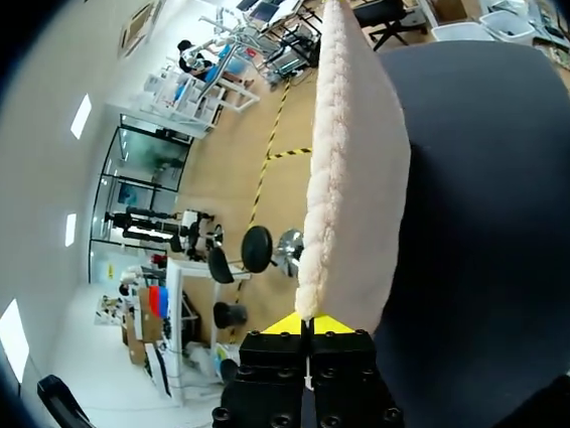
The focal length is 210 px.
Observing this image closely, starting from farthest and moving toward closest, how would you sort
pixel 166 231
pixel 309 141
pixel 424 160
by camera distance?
pixel 166 231 > pixel 309 141 > pixel 424 160

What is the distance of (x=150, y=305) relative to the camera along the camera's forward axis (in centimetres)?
146.2

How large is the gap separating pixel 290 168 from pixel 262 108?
3.818 feet

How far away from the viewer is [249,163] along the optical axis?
7.533ft

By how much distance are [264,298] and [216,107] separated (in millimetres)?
3476

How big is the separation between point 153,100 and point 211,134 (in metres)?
1.321

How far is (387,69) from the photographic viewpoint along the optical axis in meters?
0.437

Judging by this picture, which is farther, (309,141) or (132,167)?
(132,167)

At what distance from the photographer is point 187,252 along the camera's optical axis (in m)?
2.543

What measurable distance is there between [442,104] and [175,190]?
16.277 feet

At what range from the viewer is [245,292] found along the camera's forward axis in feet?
6.109

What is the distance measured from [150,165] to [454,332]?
16.694ft

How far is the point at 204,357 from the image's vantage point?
187.6 cm

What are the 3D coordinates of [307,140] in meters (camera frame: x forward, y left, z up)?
(1.702, -0.179, 0.615)

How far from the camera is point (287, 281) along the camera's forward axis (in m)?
1.512

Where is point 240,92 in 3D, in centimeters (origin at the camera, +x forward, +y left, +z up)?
(241.5, 61.0, 158.7)

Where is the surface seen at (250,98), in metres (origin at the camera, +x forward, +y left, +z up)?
(2.706, 0.523, 1.655)

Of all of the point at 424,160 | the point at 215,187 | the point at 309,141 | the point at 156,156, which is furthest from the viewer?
the point at 156,156

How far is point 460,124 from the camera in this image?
11.35 inches

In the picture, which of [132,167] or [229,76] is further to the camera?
[132,167]

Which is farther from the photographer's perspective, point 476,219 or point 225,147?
point 225,147

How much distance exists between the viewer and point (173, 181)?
4363 millimetres

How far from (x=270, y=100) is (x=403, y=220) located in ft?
7.945
